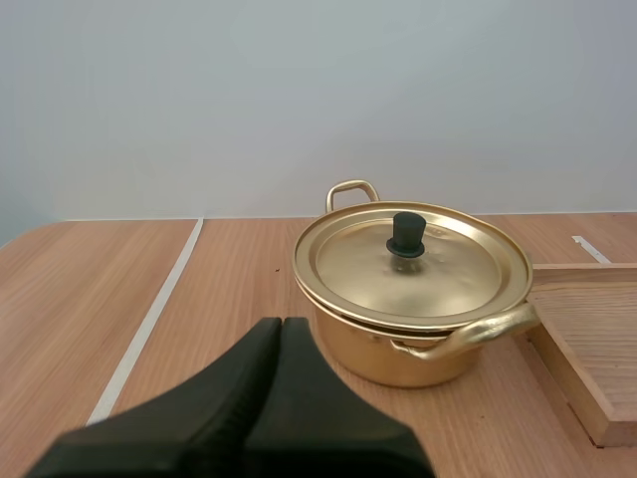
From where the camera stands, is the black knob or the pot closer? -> the pot
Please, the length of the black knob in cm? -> 3.3 cm
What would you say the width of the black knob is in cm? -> 2.1 cm
